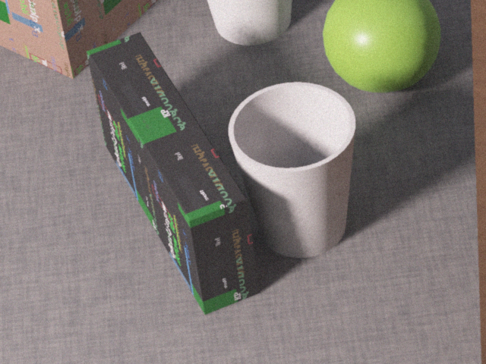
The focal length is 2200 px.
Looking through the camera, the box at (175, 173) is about 133 centimeters away.
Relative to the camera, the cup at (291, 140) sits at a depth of 140 centimeters.
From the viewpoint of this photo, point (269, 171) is 132 centimeters away.
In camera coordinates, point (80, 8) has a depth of 150 centimeters.
